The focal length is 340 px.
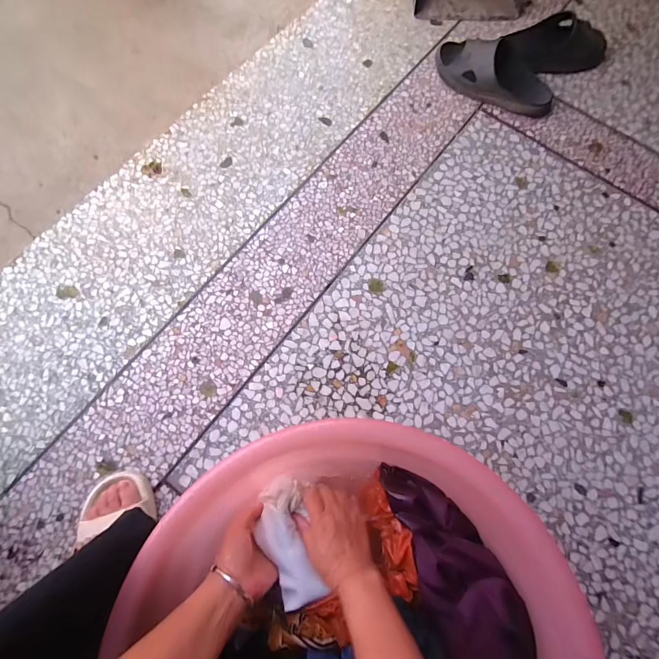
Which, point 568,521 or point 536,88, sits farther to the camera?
point 536,88

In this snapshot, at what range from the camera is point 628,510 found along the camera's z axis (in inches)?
21.62

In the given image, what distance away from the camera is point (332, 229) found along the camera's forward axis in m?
0.676

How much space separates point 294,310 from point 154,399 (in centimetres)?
27.9

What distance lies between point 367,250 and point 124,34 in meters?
0.825

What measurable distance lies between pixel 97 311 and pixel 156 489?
32.7cm

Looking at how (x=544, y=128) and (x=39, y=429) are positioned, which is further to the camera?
(x=544, y=128)

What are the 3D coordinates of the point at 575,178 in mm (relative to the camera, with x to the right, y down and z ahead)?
(521, -319, 728)

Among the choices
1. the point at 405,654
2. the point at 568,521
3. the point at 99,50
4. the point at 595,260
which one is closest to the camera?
the point at 405,654

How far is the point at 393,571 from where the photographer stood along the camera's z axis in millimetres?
469

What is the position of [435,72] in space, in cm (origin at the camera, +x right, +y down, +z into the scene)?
(24.9, -60.1, 80.6)

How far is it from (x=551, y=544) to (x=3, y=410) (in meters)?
0.810

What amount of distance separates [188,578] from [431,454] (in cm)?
34.9

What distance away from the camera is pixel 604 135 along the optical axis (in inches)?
30.44

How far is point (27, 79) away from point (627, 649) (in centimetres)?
160.4

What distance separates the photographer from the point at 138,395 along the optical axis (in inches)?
22.73

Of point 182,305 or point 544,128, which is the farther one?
point 544,128

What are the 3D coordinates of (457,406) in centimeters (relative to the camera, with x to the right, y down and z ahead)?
(21.9, 13.2, 58.9)

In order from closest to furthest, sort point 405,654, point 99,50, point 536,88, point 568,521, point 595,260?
point 405,654, point 568,521, point 595,260, point 536,88, point 99,50

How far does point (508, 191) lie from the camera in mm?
718

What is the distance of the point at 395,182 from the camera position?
0.714 metres

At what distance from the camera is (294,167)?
71.6 cm

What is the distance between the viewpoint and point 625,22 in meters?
0.888
